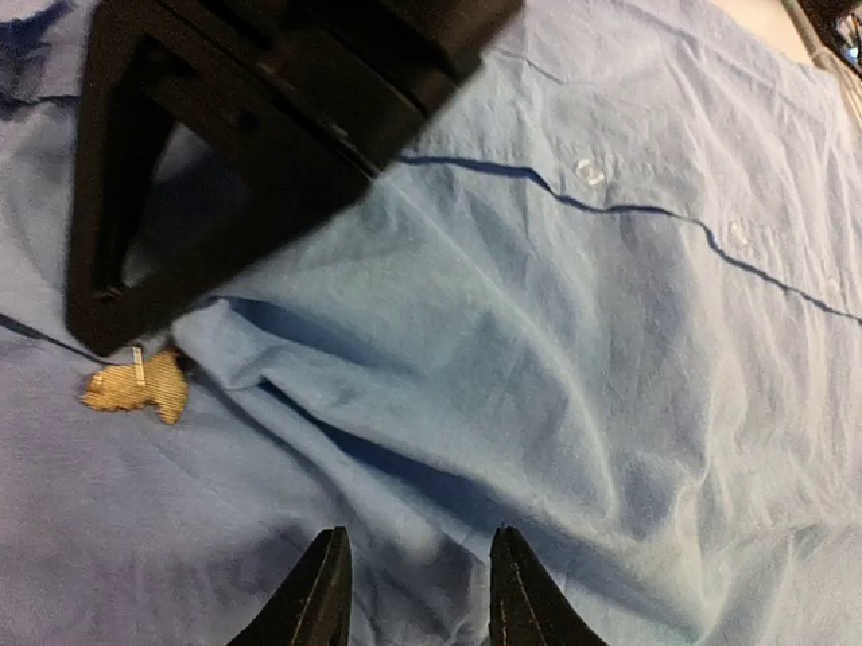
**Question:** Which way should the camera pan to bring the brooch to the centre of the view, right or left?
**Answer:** left

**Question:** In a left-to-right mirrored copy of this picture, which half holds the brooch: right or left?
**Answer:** right

